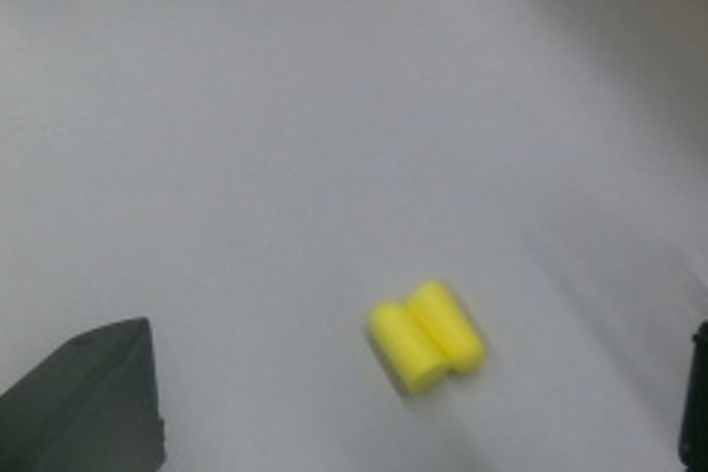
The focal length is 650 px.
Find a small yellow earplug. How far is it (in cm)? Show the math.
Position in the image: (434, 306)
Opposite edges: (419, 287), (476, 364)
Size in the image = sqrt((476 - 419)^2 + (364 - 287)^2) = 96 px
True size: about 2.5 cm
Distance = focal length * true size / size in the image = 650 * 2.5 / 96 = 16.9 cm
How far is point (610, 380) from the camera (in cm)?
17.0
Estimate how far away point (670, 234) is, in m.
0.190
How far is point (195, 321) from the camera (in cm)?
18.0
